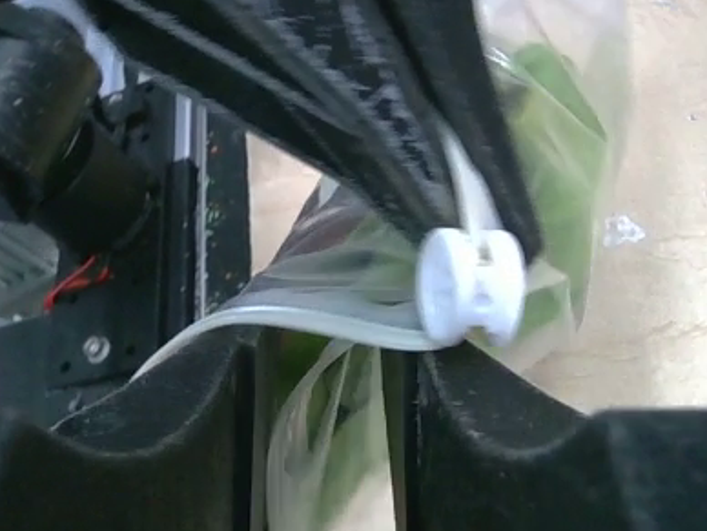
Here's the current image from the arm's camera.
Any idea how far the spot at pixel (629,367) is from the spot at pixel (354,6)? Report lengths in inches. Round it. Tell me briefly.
distance from the spot at pixel (629,367) to the spot at pixel (354,6) is roughly 10 inches
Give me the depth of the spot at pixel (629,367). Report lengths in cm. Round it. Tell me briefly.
The spot at pixel (629,367) appears at a camera distance of 29 centimeters.
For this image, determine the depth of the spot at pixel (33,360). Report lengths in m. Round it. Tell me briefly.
Seen from the camera, the spot at pixel (33,360) lies at a depth of 0.39 meters.
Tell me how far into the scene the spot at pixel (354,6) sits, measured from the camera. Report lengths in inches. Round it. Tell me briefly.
Along the camera's viewing axis, the spot at pixel (354,6) is 3 inches out.
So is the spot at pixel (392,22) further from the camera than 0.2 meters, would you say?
No.
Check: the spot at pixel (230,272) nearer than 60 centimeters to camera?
Yes.
